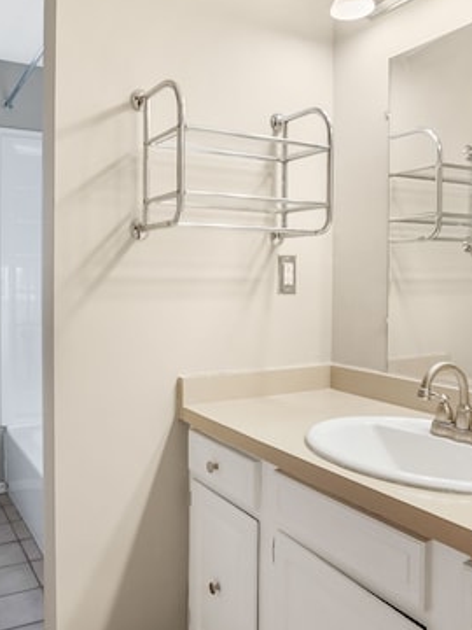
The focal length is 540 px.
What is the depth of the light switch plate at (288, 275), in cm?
181.0
